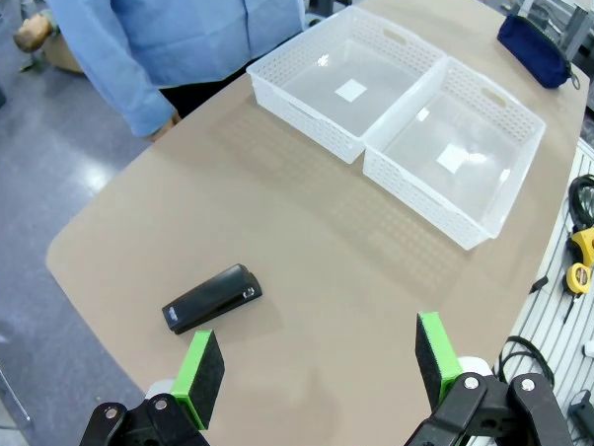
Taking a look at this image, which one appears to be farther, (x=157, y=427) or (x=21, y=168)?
(x=21, y=168)

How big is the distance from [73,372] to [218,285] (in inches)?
52.28

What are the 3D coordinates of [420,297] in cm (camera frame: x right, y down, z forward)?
(16.2, 9.7, 44.5)

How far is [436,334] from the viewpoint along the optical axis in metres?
0.11

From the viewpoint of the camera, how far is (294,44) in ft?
1.82

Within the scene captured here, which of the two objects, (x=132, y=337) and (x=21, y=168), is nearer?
(x=132, y=337)

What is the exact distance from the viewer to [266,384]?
0.39 m

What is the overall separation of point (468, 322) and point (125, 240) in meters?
0.48

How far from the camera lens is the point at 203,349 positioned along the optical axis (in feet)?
0.40

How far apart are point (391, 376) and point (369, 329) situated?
0.07 metres

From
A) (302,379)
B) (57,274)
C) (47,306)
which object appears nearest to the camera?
(302,379)

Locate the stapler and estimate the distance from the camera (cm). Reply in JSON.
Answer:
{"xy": [212, 298], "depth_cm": 38.8}

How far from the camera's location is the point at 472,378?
0.09 m

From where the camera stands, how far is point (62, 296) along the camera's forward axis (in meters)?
1.36

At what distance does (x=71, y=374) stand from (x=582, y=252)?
178.7cm

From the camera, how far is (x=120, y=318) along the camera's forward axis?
1.374ft

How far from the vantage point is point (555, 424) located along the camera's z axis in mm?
64

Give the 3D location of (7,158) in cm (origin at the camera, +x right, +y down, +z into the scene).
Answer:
(-177.2, -40.9, 166.9)
